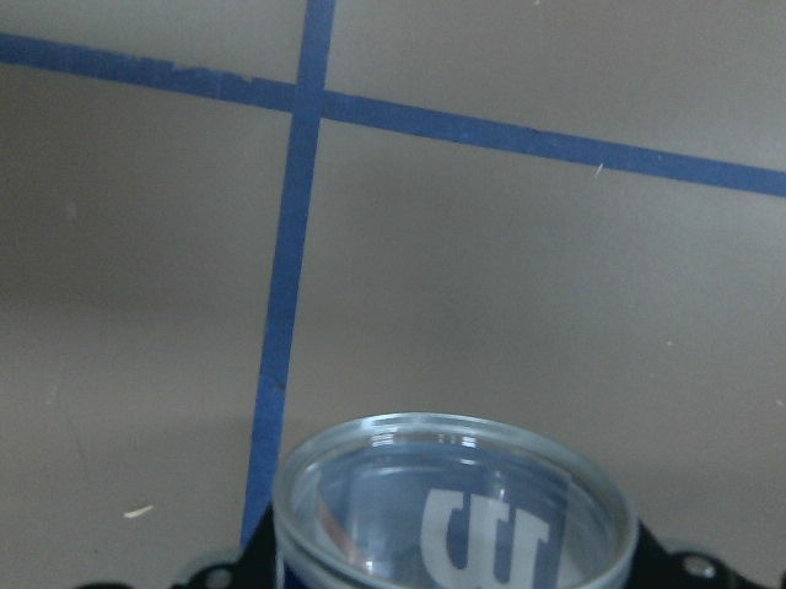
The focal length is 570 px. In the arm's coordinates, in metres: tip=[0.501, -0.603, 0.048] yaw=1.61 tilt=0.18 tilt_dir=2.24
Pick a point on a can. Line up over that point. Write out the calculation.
Can: pixel (399, 500)
Spot straight below the gripper: (419, 471)
Error right in the picture ≈ -0.007 m
Error up in the picture ≈ -0.009 m
Picture right, in the arm's axes = (cos(yaw), sin(yaw)) = (cos(1.61), sin(1.61)) = (-0.039, 0.999)
Picture up, in the arm's axes = (-sin(yaw), cos(yaw)) = (-0.999, -0.039)
Move = error right × picture right + error up × picture up = -0.007 × (-0.039, 0.999) + (-0.009) × (-0.999, -0.039) = (0.009, -0.007) m
Goal = tip + move = (0.501, -0.603) + (0.009, -0.007) = (0.510, -0.610) m
Distance to move = √(0.009² + (-0.007)²) = 0.011 m
Lined up before moving (within 0.02 m)? 0.011 < 0.02, so yes
